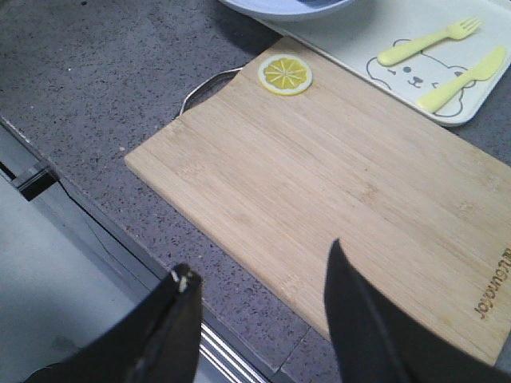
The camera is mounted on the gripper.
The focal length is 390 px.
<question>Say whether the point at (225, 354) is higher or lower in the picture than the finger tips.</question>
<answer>Lower.</answer>
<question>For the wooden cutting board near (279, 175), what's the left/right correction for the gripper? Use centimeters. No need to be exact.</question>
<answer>Right by 2 centimeters.</answer>
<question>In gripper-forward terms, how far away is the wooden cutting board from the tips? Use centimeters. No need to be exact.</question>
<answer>24 centimeters.</answer>
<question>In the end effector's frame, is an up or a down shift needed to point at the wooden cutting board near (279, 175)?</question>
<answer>Down.</answer>
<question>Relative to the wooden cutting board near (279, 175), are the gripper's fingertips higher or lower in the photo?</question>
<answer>Lower.</answer>
